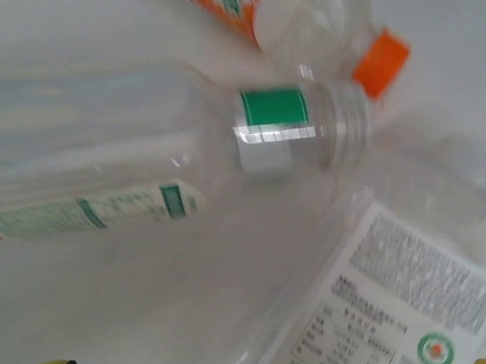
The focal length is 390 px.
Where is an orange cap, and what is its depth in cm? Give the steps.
Location: (383, 61)
Opposite edges: (365, 54), (397, 77)
Size in the image = √((397 − 365)² + (77 − 54)²) = 39 px
Real size ≈ 1.9 cm
Depth = focal length × real size / size in the image = 390 × 1.9 / 39 = 19.0 cm
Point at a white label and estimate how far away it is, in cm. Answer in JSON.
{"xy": [396, 334], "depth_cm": 13.7}
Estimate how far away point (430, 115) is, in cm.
21.6
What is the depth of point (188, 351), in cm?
18.1
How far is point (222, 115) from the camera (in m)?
0.16
